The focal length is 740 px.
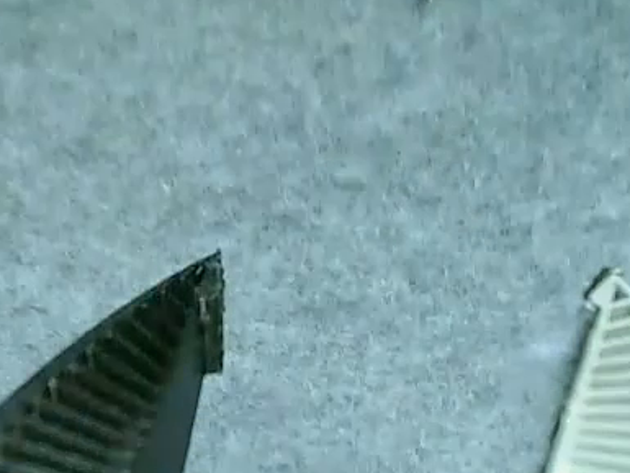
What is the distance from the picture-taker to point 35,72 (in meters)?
0.239

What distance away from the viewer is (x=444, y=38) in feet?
0.776

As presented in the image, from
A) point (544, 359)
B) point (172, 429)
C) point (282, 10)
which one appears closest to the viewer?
point (172, 429)

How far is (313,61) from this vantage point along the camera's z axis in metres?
0.238

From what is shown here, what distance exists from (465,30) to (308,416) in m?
0.147

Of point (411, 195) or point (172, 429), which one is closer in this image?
point (172, 429)

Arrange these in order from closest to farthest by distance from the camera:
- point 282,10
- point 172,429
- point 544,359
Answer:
point 172,429 → point 282,10 → point 544,359

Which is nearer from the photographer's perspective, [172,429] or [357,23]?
[172,429]

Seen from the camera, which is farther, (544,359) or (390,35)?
(544,359)

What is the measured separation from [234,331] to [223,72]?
0.092 metres

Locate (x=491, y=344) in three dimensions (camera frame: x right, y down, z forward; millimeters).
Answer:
(61, 37, 269)

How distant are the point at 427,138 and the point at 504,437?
0.114m

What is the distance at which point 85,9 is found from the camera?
233 millimetres

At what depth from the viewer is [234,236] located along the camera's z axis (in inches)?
10.07

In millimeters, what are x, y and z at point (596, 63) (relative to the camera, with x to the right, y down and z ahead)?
(89, -55, 239)

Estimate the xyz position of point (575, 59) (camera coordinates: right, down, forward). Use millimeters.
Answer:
(83, -57, 239)

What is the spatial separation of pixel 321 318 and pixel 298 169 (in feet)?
0.179

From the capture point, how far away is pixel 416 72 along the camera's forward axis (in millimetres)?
240

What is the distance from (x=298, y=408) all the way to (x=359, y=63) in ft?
0.415

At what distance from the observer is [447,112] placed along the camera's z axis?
0.244 m

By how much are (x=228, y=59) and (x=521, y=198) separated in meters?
0.108

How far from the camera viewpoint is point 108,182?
0.250 m

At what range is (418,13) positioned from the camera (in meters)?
0.234
